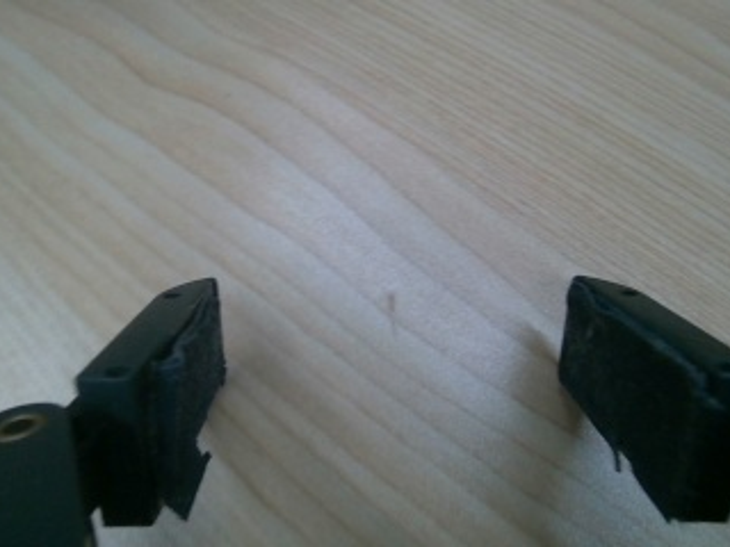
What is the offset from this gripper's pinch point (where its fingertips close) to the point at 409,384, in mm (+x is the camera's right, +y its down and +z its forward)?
(5, 17, -5)

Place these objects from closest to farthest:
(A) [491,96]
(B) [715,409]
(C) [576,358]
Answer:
1. (B) [715,409]
2. (C) [576,358]
3. (A) [491,96]

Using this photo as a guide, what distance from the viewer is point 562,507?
0.324 feet

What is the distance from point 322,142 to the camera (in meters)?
0.134

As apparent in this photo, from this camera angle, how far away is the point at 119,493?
6.3cm

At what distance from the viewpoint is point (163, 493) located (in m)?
0.066

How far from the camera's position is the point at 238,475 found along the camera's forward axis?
9.7 centimetres

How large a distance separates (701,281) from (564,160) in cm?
4.5

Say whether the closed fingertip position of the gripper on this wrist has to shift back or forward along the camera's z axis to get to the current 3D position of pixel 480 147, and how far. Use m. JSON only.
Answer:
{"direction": "forward", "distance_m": 0.024}

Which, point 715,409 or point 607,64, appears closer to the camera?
point 715,409

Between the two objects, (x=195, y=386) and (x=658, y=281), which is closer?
(x=195, y=386)

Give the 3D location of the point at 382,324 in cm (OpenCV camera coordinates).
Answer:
(0.4, 1.2, 11.3)

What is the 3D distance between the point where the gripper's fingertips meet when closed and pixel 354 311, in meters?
0.008

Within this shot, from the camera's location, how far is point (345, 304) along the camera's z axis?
11.4 cm

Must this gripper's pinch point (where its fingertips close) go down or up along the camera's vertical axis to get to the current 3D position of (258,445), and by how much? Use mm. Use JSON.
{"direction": "down", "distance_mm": 29}

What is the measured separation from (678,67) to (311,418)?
0.151 meters

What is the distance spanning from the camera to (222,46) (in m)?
0.148

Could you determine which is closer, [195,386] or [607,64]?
[195,386]

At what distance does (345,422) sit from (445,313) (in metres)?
0.034

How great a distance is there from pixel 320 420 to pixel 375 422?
11 millimetres

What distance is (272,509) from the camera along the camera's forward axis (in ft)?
0.312

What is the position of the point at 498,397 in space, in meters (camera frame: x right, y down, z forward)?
(0.029, 0.027, 0.107)

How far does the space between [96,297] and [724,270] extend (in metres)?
0.151

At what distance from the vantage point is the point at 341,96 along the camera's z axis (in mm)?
141

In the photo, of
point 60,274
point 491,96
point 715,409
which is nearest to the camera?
point 715,409

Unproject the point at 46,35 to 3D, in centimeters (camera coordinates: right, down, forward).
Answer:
(-9.7, -7.3, 14.7)

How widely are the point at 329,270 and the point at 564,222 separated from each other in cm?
6.1
